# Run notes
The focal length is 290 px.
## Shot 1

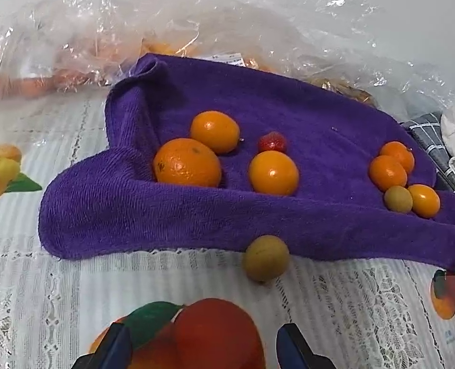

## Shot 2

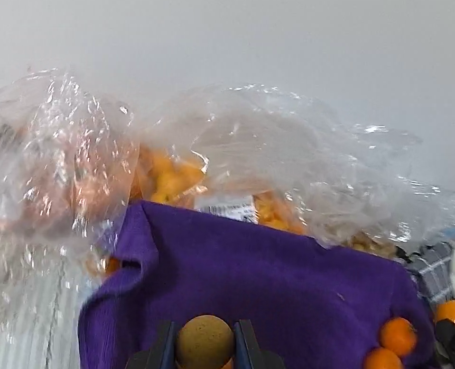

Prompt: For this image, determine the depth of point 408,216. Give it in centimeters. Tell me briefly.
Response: 29.6 cm or so.

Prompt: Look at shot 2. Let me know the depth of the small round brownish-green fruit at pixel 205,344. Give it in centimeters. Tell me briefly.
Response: About 9.8 cm from the camera.

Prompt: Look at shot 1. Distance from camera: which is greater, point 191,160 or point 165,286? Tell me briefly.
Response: Point 191,160, I'd say.

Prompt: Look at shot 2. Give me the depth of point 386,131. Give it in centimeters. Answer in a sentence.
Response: That's 28.5 cm.

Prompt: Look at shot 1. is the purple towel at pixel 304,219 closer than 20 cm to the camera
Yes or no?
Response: yes

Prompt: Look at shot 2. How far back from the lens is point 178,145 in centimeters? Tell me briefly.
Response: Approximately 25.5 cm.

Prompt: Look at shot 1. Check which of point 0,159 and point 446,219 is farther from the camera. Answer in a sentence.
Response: Point 446,219 sits farther back.

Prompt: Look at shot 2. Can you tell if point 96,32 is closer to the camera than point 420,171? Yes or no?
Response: yes

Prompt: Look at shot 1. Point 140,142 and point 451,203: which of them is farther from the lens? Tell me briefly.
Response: Farther: point 451,203

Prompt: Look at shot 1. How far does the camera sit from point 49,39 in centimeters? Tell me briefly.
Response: 22.7 cm, roughly.

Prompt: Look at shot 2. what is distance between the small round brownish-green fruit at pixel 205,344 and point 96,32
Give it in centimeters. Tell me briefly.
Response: Around 29.4 cm, point to point.

